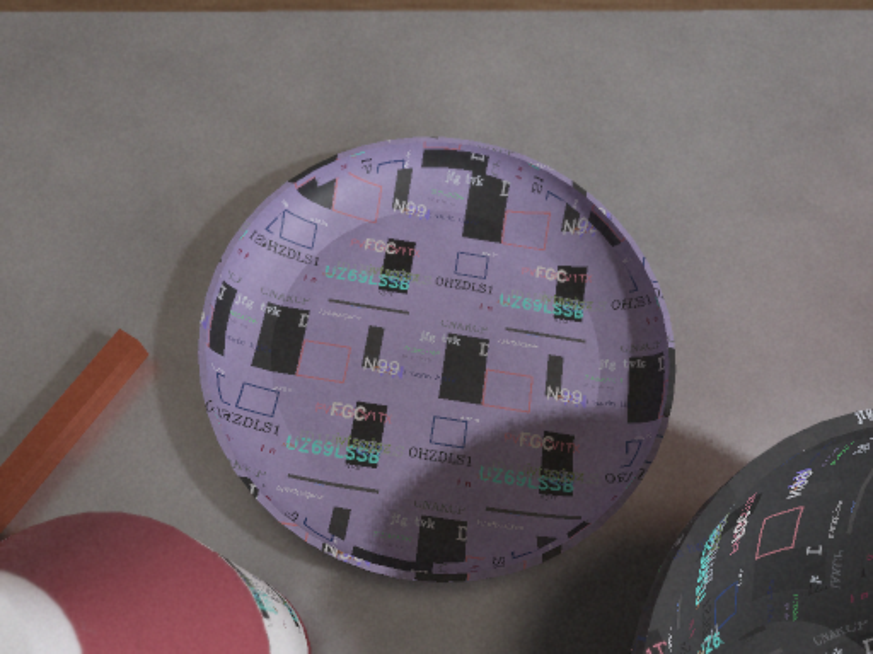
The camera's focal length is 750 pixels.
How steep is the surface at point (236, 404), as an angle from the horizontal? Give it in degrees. ~38 degrees
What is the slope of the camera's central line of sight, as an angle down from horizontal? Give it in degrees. ~66 degrees
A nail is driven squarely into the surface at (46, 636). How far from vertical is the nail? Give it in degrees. ~90 degrees
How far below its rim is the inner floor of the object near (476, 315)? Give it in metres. ~0.02 m
